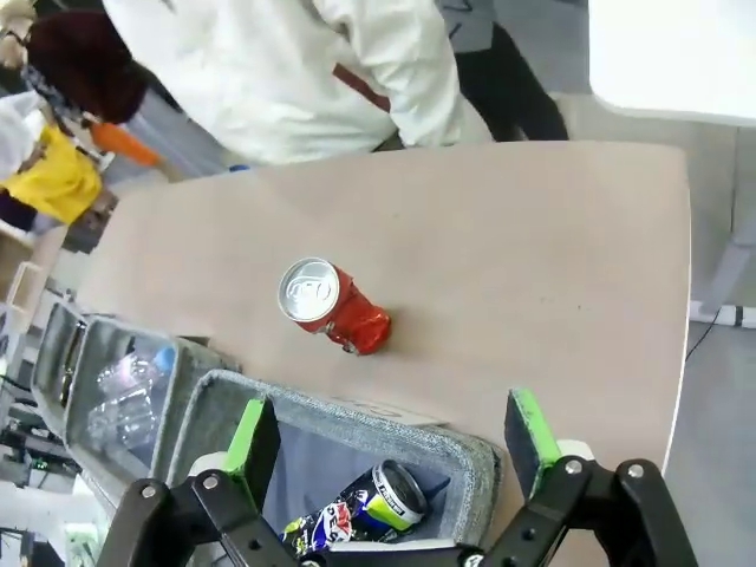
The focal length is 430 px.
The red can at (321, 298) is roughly 48mm across.
